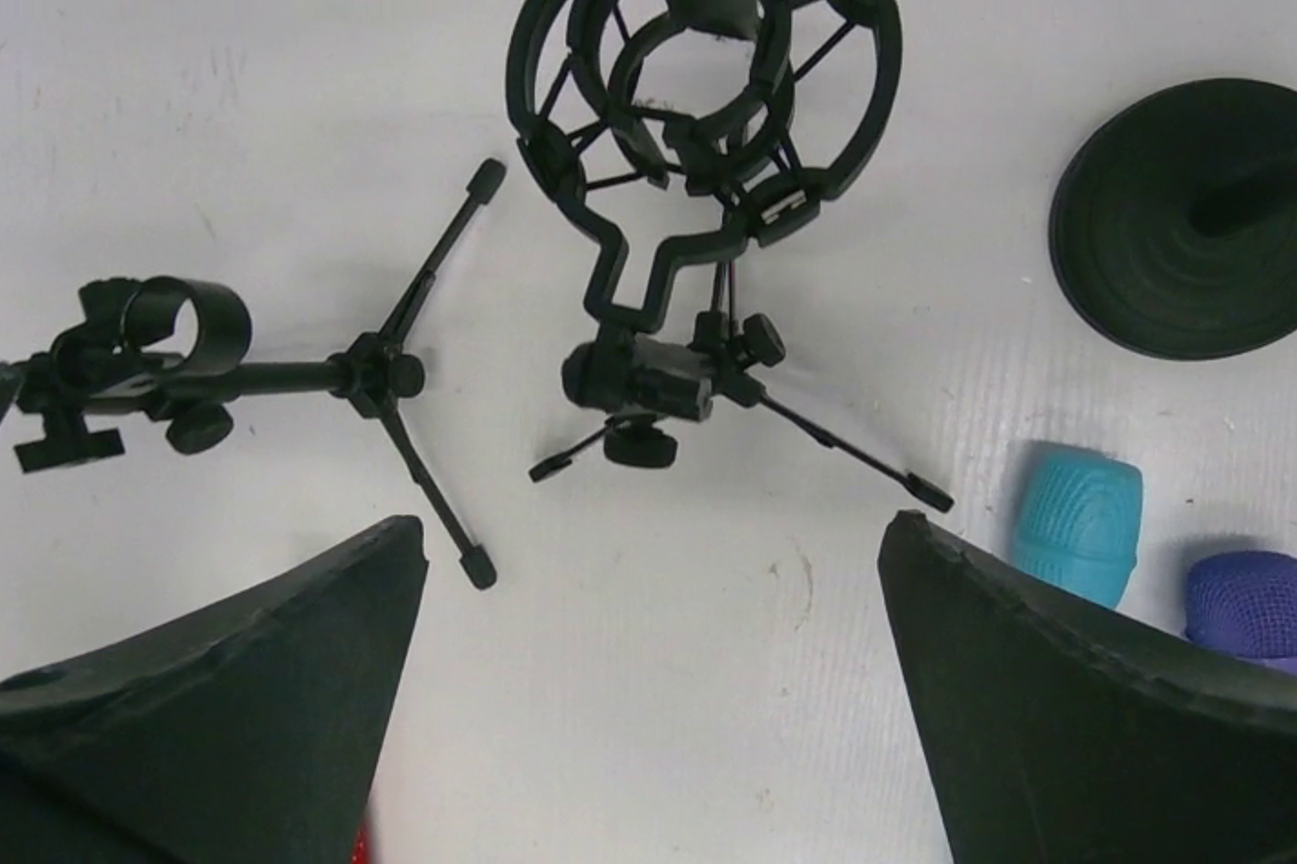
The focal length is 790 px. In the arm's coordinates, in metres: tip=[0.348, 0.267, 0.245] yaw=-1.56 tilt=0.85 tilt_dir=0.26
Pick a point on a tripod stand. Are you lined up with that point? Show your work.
Tripod stand: at (102, 373)
Going straight down, the gripper lands at: (786, 443)
Offset right in the image ≈ -0.177 m
Offset up in the image ≈ 0.030 m
Image right, in the arm's axes = (cos(yaw), sin(yaw)) = (cos(-1.56), sin(-1.56)) = (0.011, -1.000)
Image up, in the arm's axes = (-sin(yaw), cos(yaw)) = (1.000, 0.011)
Move = offset right × image right + offset up × image up = -0.177 × (0.011, -1.000) + 0.030 × (1.000, 0.011) = (0.028, 0.177) m
Target = tip + move = (0.348, 0.267) + (0.028, 0.177) = (0.376, 0.444) m
Length of the move = √(0.028² + 0.177²) = 0.179 m
Lined up (within 0.02 m)? 0.179 ≥ 0.02, so no
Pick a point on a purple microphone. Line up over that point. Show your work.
Purple microphone: at (1259, 617)
Going straight down, the gripper lands at: (786, 443)
Offset right in the image ≈ 0.179 m
Offset up in the image ≈ -0.059 m
Image right, in the arm's axes = (cos(yaw), sin(yaw)) = (cos(-1.56), sin(-1.56)) = (0.011, -1.000)
Image up, in the arm's axes = (-sin(yaw), cos(yaw)) = (1.000, 0.011)
Move = offset right × image right + offset up × image up = 0.179 × (0.011, -1.000) + (-0.059) × (1.000, 0.011) = (-0.057, -0.180) m
Target = tip + move = (0.348, 0.267) + (-0.057, -0.180) = (0.291, 0.087) m
Length of the move = √((-0.057)² + (-0.180)²) = 0.189 m
Lined up already (within 0.02 m)? 0.189 ≥ 0.02, so no
